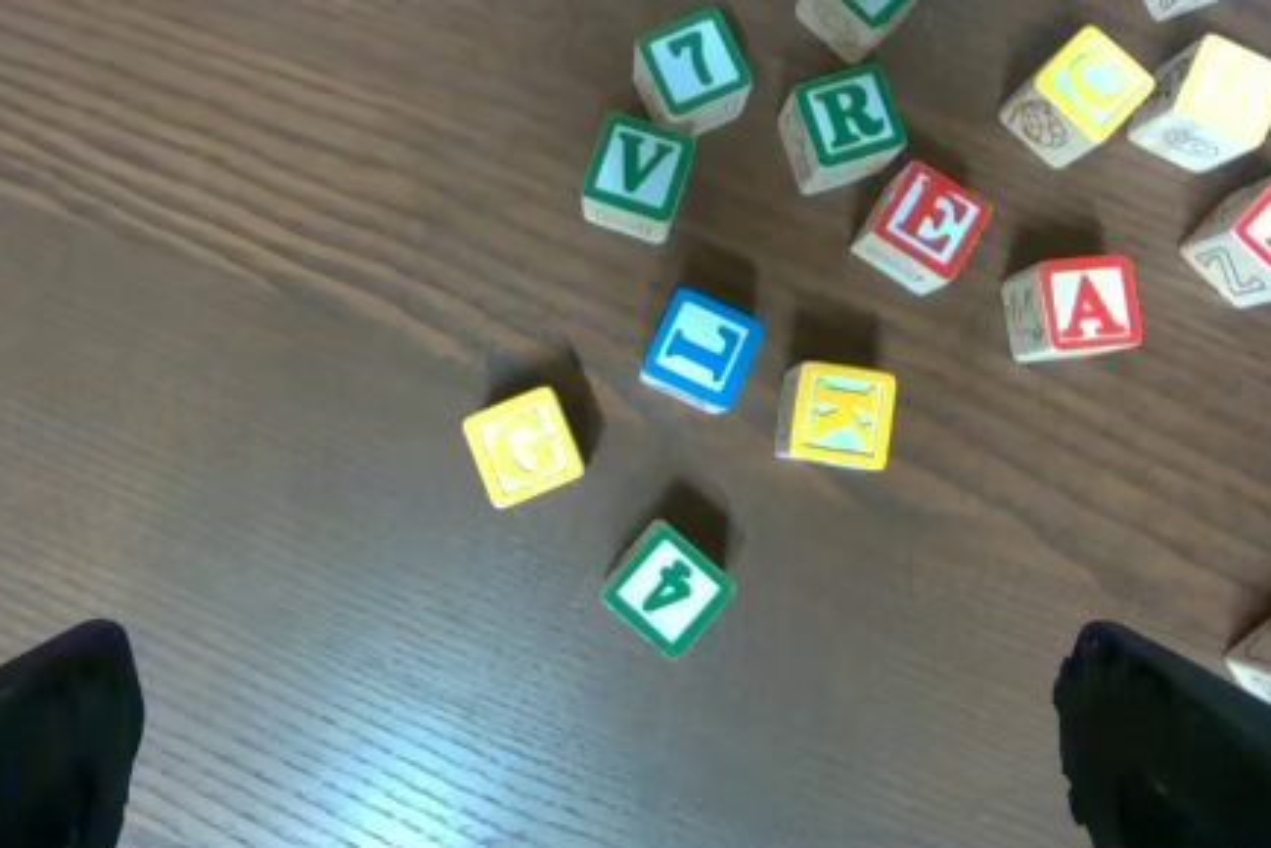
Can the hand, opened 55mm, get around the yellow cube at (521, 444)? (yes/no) yes
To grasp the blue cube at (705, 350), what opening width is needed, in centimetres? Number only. 3
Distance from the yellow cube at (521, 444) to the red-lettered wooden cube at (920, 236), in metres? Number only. 0.14
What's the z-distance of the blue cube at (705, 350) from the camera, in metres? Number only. 0.30
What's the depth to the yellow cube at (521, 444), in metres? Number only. 0.30
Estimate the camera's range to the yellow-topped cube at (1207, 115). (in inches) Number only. 12
